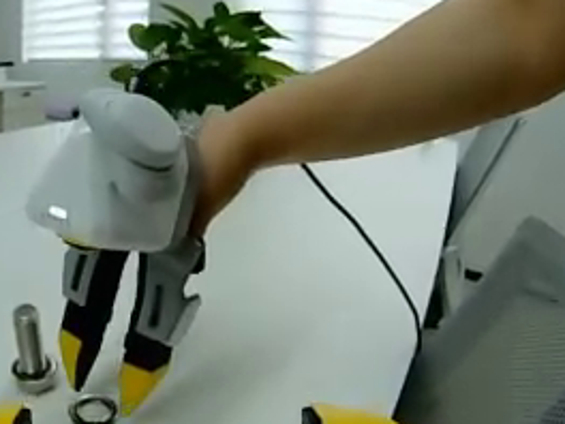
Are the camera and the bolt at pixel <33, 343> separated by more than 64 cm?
no
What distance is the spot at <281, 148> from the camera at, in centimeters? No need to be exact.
28 cm, roughly.
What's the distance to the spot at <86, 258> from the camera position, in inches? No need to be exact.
Close to 10 in.
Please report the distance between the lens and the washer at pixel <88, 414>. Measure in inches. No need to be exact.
11 in, roughly.
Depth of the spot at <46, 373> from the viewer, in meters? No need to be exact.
Approximately 0.28 m.
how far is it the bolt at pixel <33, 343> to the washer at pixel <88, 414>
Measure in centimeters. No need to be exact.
About 6 cm apart.
